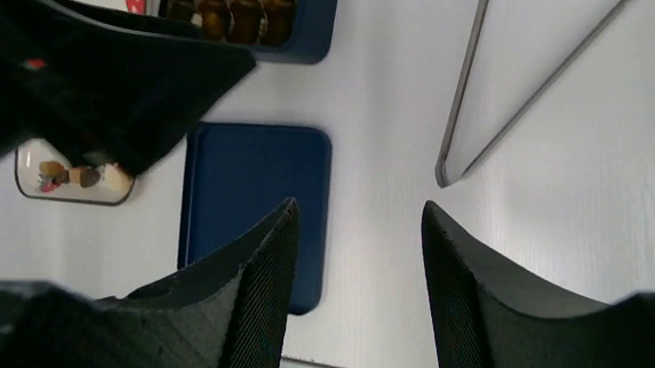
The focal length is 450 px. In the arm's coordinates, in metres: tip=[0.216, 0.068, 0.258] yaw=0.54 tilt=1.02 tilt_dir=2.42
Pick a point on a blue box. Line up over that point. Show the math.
Blue box: at (322, 5)
Going straight down, the gripper lands at: (496, 194)
Offset right in the image ≈ -0.151 m
Offset up in the image ≈ 0.174 m
Image right, in the arm's axes = (cos(yaw), sin(yaw)) = (cos(0.54), sin(0.54)) = (0.858, 0.514)
Image up, in the arm's axes = (-sin(yaw), cos(yaw)) = (-0.514, 0.858)
Move = offset right * image right + offset up * image up = -0.151 * (0.858, 0.514) + 0.174 * (-0.514, 0.858) = (-0.219, 0.072) m
Goal = tip + move = (0.216, 0.068) + (-0.219, 0.072) = (-0.003, 0.140) m
Distance to move = sqrt((-0.219)^2 + 0.072^2) = 0.231 m
Lined up before the move (within 0.02 m)? 0.231 >= 0.02, so no
